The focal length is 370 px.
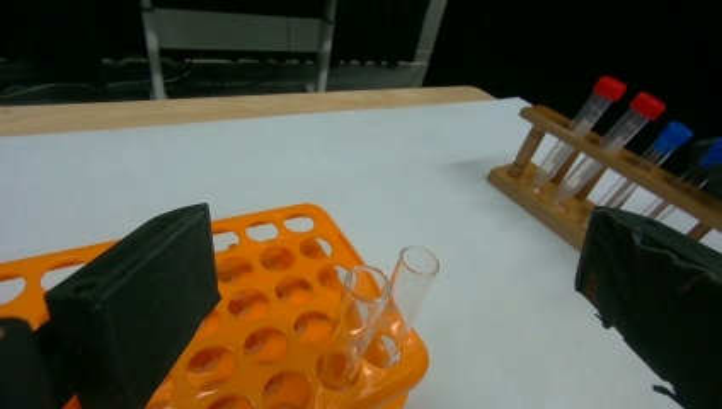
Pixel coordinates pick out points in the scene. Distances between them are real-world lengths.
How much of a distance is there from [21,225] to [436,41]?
5.167 feet

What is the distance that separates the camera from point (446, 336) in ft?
0.771

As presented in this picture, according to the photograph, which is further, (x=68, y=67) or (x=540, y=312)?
(x=68, y=67)

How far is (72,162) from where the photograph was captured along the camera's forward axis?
0.292 meters

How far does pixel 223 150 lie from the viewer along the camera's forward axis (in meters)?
0.346

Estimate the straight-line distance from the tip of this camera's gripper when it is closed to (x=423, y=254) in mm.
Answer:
32

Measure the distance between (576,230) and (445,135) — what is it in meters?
0.194

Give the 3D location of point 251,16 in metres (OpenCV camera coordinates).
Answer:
(-0.475, -0.818, 1.590)

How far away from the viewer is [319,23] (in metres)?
1.741

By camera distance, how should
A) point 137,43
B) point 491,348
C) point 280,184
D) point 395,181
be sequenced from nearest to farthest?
1. point 491,348
2. point 280,184
3. point 395,181
4. point 137,43

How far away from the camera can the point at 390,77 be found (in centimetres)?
243.5

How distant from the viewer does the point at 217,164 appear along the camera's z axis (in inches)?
12.88

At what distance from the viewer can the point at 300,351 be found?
0.525 feet

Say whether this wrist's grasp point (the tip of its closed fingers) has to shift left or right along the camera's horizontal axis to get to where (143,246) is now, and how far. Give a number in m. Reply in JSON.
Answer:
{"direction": "left", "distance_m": 0.049}

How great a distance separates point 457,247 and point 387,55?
2475mm

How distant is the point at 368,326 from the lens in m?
0.128

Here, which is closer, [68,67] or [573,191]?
[573,191]

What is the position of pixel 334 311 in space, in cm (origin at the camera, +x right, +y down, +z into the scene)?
(-1.3, 5.1, 18.0)

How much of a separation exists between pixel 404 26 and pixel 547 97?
5.165 ft

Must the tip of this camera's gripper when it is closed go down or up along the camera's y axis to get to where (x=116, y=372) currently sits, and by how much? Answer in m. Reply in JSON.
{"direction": "down", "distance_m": 0.018}

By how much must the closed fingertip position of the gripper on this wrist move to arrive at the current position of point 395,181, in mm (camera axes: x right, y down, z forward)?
(24, -31, 249)

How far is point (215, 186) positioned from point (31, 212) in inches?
4.66

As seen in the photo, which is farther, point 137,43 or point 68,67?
point 137,43

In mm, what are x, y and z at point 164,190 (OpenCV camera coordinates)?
(-154, -12, 288)

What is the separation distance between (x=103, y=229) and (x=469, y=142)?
390mm

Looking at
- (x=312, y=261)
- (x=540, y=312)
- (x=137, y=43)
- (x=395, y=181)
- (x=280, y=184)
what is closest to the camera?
(x=312, y=261)

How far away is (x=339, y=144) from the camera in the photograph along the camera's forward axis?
398mm
